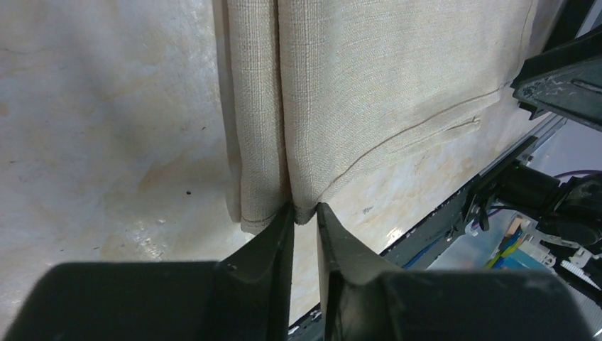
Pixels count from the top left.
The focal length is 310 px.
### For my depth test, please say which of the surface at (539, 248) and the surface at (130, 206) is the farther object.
surface at (539, 248)

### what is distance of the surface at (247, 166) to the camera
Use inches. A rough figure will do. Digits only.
5

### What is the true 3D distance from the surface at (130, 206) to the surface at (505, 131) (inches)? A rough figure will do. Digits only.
16

